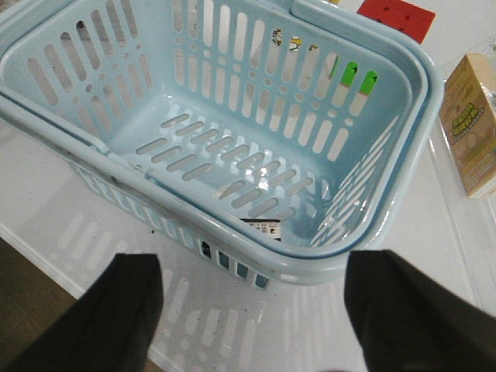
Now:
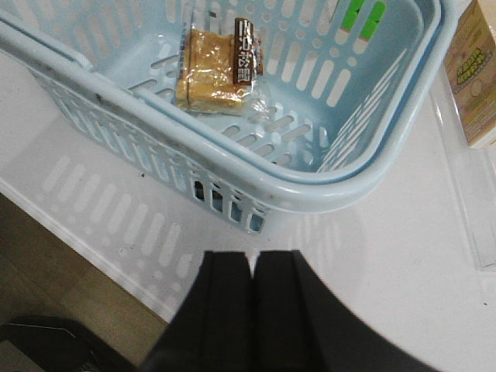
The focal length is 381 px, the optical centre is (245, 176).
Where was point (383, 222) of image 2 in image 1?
hidden
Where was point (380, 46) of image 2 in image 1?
[374, 110]
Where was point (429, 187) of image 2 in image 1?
[431, 237]
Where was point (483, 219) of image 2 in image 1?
[487, 269]
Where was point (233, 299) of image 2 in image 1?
out of view
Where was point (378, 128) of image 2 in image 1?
[371, 201]
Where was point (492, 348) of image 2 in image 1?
out of view
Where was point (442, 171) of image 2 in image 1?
[443, 221]
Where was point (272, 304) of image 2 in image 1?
out of view
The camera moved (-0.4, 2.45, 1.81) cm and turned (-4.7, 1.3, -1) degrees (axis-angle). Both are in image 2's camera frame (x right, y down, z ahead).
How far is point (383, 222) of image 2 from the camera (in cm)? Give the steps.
Same point in image 1: hidden, so can't triangulate
Depth ≈ 39.7 cm
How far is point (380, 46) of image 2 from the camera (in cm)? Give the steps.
Same point in image 1: (374, 110)
Lens distortion: small
Corrected for the turn = (374, 110) rotated by (4.7, -1.3, 1) degrees = (368, 80)
Disparity in y = 80 - 46 = 34 px
Pixels from centre = 80 - 176 = -96 px
Depth = (focal length × move down - pixels from centre × move ahead) / disparity = (381 × 2.45 - (-96) × 1.81) / 34 = (933.45 - (-173.76)) / 34 = 1107.21 / 34 = 32.6 cm
